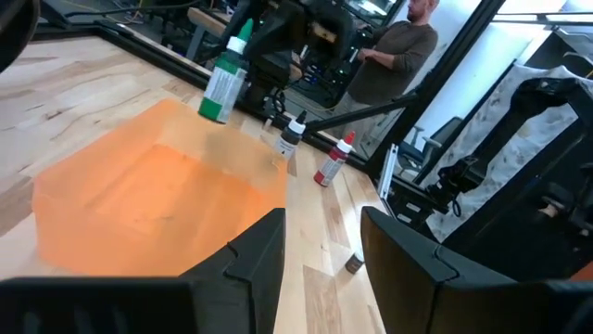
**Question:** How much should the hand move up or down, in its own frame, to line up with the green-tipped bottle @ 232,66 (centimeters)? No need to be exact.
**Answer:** Up 5 centimeters.

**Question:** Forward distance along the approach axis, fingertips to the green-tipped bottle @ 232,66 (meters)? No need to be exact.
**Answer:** Around 0.26 meters.

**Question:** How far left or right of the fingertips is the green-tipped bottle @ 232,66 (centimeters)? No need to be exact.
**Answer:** Left 9 centimeters.

